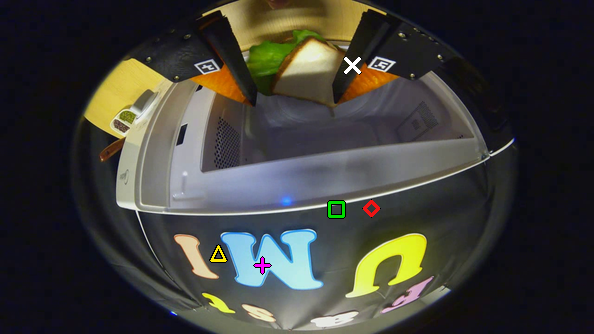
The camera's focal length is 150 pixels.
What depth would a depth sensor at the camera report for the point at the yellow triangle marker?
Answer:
432 mm
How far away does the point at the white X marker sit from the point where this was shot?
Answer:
79 mm
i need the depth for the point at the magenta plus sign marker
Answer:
402 mm
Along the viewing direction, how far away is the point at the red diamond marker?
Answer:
379 mm
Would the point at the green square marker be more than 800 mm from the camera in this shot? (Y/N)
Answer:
N
